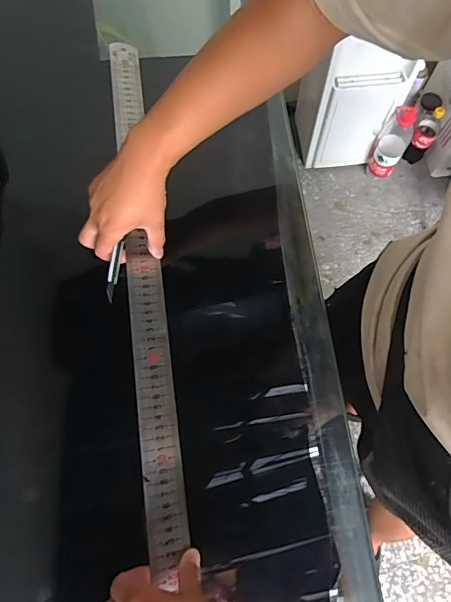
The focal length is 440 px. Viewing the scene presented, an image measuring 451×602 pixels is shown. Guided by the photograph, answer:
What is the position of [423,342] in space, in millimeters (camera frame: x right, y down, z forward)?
(172, 33, 366)

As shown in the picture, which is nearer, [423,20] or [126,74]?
[423,20]

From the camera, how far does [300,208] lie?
20.71 inches

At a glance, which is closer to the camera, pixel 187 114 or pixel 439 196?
pixel 187 114

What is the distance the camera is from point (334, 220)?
55.60 inches

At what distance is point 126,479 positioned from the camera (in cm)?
97.5

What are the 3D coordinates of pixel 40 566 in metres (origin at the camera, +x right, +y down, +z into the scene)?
(-0.375, 0.542, 0.991)

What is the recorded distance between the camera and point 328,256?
1.38 meters

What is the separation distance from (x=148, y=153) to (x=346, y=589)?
44.5 centimetres

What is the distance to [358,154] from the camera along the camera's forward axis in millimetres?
1371

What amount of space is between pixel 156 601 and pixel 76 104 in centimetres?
146.8

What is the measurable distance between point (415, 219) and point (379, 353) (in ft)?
3.55

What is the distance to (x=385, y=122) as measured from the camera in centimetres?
123.0

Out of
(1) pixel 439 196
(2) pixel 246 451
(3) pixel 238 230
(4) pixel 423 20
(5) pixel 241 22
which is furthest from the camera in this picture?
(1) pixel 439 196

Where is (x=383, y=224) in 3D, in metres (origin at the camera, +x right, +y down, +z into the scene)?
(0.531, -0.261, 1.391)

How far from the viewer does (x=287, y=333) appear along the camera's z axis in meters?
1.05

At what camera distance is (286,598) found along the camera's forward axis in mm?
1003

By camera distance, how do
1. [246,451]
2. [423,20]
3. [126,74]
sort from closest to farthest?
[423,20] < [126,74] < [246,451]

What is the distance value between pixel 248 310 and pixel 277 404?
0.24 metres

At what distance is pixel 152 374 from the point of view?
47.0cm

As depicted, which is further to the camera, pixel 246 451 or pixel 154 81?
pixel 246 451

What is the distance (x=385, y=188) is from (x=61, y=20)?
1.10 metres

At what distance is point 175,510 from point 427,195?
52.93 inches
